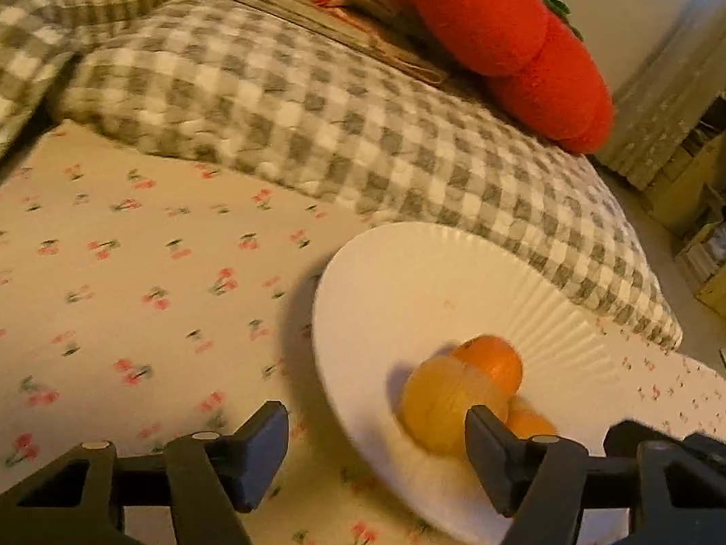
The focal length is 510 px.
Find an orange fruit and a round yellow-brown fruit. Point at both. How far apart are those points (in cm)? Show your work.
Orange fruit: at (526, 420), depth ~ 23.6 cm
Round yellow-brown fruit: at (443, 386), depth ~ 22.0 cm
Difference across the image ~ 4.9 cm
Depth difference = 23.6 - 22.0 = 1.6 cm
Straight-line distance = sqrt(difference across the image**2 + depth difference**2) = sqrt(4.9**2 + 1.6**2) = 5.2 cm
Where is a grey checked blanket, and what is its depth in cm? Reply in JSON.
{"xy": [215, 79], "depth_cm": 29.8}
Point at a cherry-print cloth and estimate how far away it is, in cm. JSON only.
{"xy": [124, 297], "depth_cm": 23.4}
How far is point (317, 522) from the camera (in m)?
0.21
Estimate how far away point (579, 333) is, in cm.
32.7
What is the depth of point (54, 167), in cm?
26.1
